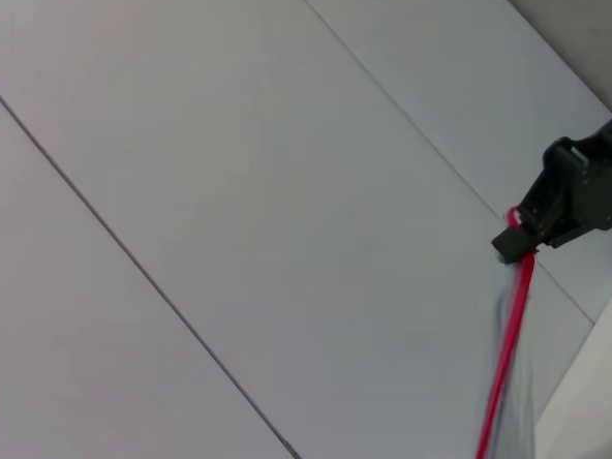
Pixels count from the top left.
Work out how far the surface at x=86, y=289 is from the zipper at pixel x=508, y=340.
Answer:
39.8 cm
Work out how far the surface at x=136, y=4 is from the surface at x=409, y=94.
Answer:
29.9 cm
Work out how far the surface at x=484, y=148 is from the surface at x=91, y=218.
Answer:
44.6 cm
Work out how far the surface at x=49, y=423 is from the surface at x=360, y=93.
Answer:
43.1 cm
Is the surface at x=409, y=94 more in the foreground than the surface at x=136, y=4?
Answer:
no
